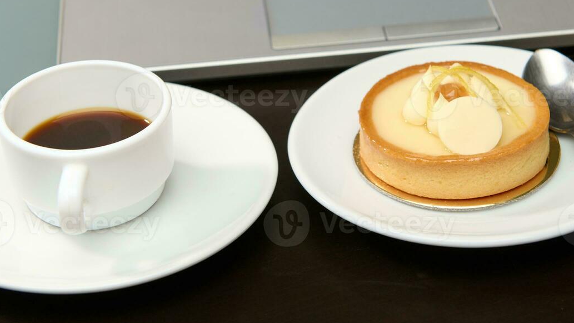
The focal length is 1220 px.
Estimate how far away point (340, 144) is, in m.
0.516
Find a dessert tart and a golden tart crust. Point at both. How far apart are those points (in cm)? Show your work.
Dessert tart: pixel (454, 130), depth ~ 48.7 cm
Golden tart crust: pixel (457, 166), depth ~ 47.9 cm
Offset across the image ~ 1.4 cm
Depth offset = 48.7 - 47.9 = 0.8 cm
Straight-line distance = sqrt(offset across the image**2 + depth offset**2) = sqrt(1.4**2 + 0.8**2) = 1.6 cm
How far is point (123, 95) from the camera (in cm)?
49.7
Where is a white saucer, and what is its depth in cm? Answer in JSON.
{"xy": [463, 227], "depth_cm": 46.9}
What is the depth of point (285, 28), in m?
0.588
